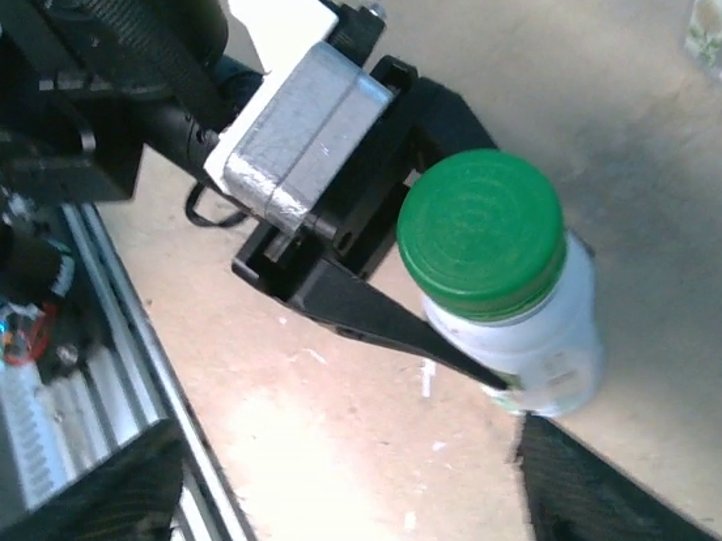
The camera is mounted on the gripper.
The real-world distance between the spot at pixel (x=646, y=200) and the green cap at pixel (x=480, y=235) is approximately 24.8 cm.
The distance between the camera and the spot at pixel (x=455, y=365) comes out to 17.5 cm.
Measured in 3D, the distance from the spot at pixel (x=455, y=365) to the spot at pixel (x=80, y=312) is 37.1 cm.
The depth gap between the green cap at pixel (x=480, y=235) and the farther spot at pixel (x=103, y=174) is 10.7 cm.
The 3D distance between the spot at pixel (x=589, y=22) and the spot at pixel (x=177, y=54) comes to 32.2 cm.
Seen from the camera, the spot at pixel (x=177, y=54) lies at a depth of 17.4 cm.
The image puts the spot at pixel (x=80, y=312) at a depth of 42.7 cm.
